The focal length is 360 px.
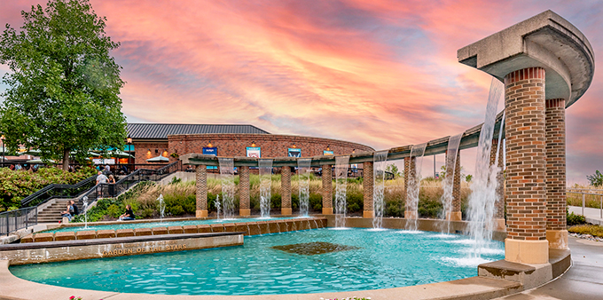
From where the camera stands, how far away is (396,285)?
25.1ft

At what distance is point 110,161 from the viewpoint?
4759 cm

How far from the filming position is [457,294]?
564 cm

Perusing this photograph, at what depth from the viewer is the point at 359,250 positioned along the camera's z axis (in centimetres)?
1250

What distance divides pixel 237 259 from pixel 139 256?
333 cm

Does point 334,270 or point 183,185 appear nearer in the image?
point 334,270

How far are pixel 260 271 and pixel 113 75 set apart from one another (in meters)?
29.8

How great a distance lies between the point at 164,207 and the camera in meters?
24.4

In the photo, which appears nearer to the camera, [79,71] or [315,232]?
[315,232]

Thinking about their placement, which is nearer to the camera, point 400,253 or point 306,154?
point 400,253

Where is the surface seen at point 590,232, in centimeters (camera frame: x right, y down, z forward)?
(1179, 339, 1456)

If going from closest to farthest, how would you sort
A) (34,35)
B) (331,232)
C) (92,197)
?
(331,232)
(92,197)
(34,35)

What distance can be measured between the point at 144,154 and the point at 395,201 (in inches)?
1433

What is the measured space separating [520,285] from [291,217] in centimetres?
1927

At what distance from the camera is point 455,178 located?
20.3 m

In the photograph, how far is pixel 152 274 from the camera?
8773mm

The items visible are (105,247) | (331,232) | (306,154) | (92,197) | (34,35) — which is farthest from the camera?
(306,154)

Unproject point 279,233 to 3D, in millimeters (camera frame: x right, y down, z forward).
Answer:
(-1087, 4193, 17844)

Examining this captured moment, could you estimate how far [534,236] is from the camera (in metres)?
7.33

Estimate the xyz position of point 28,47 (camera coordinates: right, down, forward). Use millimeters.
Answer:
(-20835, -7826, 27250)

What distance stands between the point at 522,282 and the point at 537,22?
16.2 feet

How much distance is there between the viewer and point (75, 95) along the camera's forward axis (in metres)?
27.8

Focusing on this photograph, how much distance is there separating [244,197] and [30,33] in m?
21.8
